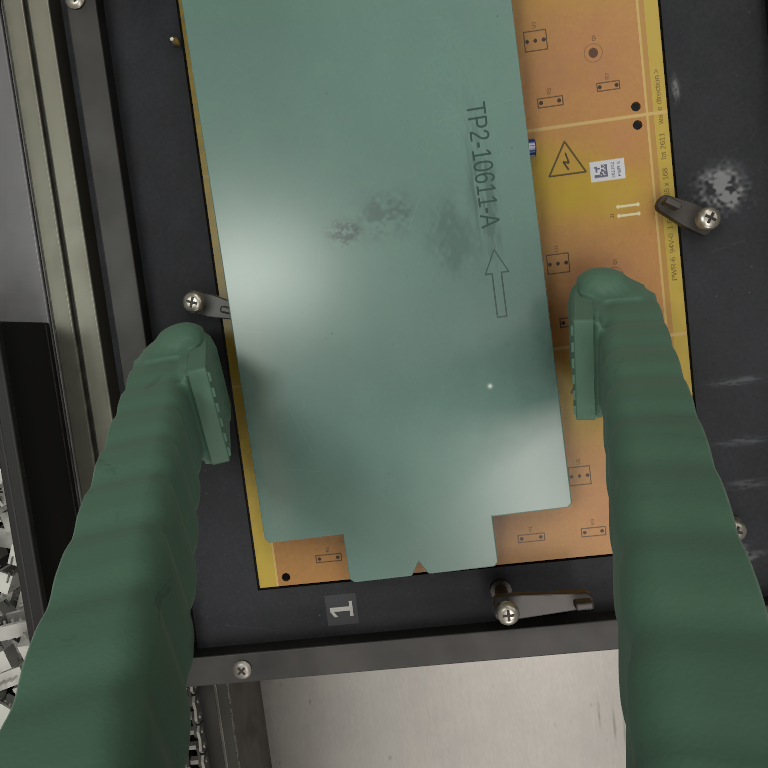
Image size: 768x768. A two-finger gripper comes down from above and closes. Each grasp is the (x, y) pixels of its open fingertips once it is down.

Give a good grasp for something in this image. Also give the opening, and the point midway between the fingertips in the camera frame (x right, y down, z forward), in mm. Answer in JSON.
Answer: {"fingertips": [[534, 549], [537, 632]], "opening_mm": 31, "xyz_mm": [56, 76, 242]}

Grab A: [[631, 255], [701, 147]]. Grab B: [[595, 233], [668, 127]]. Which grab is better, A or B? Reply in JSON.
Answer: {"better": "A", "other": "misses"}

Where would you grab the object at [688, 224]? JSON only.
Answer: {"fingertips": [[663, 254], [705, 172]]}

